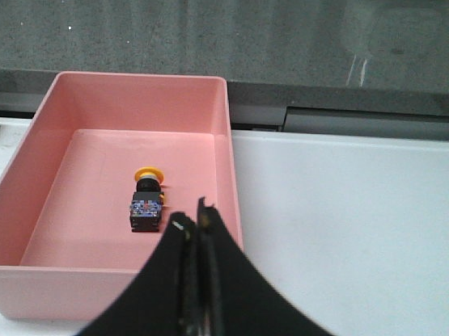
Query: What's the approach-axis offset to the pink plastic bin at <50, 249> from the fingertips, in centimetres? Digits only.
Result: 27.8
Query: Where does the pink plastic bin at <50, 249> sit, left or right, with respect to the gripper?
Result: left
